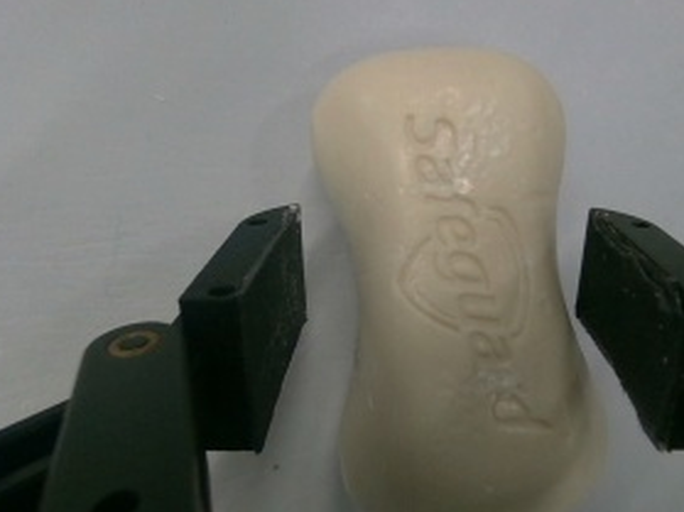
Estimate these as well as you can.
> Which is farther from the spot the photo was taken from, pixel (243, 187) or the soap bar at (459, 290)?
Pixel (243, 187).
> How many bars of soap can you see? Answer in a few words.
Just one bar.
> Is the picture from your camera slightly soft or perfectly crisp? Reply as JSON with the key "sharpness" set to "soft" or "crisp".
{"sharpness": "soft"}
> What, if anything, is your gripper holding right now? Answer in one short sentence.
My gripper isn't holding anything; its jaws are open on either side of a bar of soap.
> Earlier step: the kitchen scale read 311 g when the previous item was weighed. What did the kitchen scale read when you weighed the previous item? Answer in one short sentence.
The kitchen scale read 311 g.
